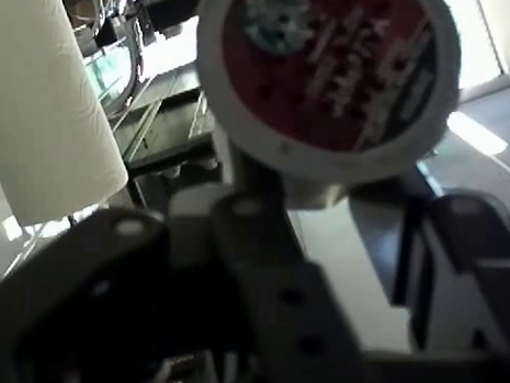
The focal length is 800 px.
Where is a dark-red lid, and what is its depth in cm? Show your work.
Pixel: (335, 52)
Opposite edges: (196, 59), (460, 59)
Size in pixels = 460 − 196 = 264 px
Actual size ≈ 4.6 cm
Depth = focal length × actual size ÷ size in pixels = 800 × 4.6 ÷ 264 = 13.9 cm
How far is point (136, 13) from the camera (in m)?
2.313
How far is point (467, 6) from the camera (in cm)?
447.8
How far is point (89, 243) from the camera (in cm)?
11.6
